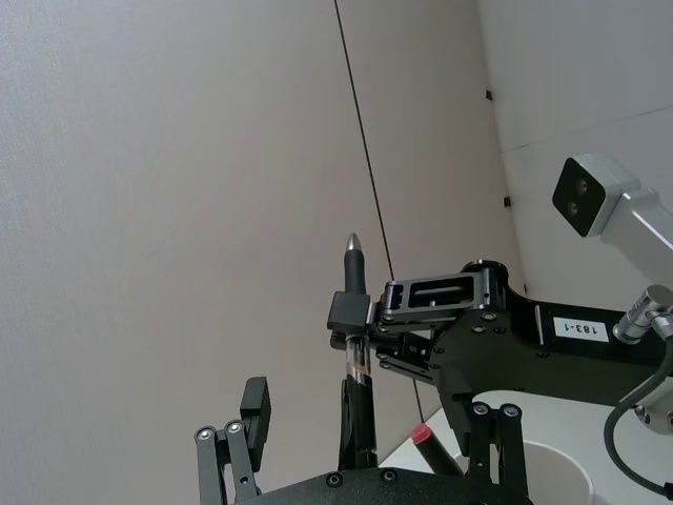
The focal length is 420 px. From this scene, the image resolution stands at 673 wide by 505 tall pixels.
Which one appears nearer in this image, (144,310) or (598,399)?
(598,399)

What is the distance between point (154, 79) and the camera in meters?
0.341

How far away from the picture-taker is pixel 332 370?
17.69 inches

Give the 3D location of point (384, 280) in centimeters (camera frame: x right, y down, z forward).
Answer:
(5.8, 4.3, 52.4)

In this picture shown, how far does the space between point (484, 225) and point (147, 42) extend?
567 mm

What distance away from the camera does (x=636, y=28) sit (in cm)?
59.4

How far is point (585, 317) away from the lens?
0.183 m

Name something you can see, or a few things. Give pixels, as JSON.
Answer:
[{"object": "pen", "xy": [353, 275]}]

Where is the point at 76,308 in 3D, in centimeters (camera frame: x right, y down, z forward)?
(-18.4, 4.4, 28.8)

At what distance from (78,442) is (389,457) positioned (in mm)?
340

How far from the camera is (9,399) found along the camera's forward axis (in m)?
0.259

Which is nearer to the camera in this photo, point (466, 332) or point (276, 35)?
point (466, 332)

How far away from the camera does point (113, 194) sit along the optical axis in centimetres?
31.2

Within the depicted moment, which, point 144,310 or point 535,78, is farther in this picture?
point 535,78

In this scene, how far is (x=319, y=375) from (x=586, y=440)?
303 millimetres

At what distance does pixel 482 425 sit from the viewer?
5.80 inches

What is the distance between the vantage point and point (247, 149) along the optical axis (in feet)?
1.307

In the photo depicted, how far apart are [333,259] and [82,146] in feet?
0.858
